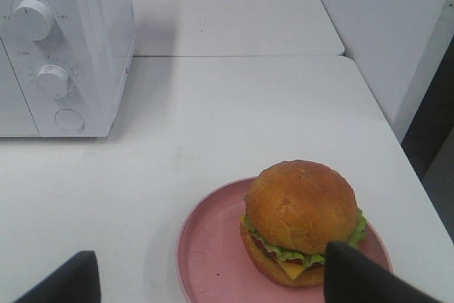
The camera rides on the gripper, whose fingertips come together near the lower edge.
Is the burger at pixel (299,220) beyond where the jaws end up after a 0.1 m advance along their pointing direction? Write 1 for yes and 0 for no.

1

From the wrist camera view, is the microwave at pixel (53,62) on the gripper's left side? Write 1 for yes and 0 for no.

1

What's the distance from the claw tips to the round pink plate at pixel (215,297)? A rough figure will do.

0.27 m away.

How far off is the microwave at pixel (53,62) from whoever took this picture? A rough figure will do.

0.44 m or so.

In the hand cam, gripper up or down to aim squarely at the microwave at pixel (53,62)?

Should be up.

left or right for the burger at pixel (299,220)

Right, as far as I can tell.

